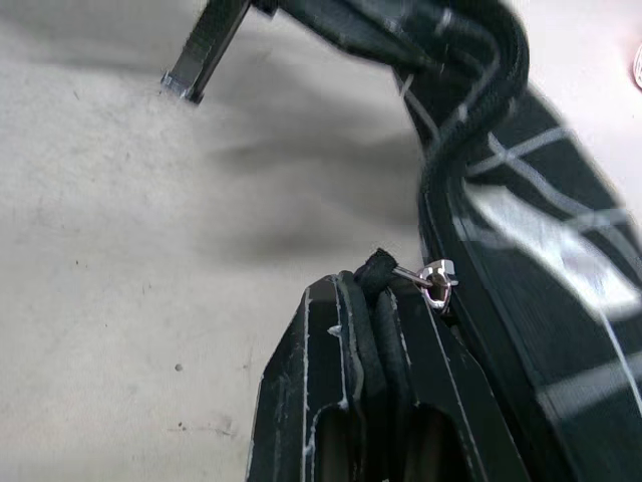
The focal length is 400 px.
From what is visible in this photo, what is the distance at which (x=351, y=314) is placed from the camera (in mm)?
75

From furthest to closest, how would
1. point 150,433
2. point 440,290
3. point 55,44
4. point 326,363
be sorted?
point 55,44 > point 150,433 > point 440,290 > point 326,363

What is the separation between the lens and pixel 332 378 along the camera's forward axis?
61 mm

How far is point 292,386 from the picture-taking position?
0.200 ft

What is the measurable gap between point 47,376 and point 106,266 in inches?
1.49

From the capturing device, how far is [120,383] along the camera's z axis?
0.403ft

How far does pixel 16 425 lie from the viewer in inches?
4.38

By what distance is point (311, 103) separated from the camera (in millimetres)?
190

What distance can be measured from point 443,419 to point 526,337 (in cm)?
3.4

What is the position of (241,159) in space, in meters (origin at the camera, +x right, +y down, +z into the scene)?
(-0.032, -0.036, 0.169)

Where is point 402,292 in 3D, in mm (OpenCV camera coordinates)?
(18, 10, 83)

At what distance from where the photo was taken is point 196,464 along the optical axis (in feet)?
0.393

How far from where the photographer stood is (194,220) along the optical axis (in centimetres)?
15.2

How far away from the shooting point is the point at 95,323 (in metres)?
0.128

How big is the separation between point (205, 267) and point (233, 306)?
0.71 inches

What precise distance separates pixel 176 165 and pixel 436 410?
0.138m

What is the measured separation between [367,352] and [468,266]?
1.41 inches

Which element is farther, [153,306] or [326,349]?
[153,306]

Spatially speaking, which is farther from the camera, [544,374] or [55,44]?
[55,44]

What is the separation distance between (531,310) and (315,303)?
4.8 centimetres

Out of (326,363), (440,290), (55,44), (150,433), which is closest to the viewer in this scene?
(326,363)

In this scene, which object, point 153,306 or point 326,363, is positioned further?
point 153,306

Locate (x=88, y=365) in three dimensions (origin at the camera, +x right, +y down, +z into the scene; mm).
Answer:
(-71, 38, 122)
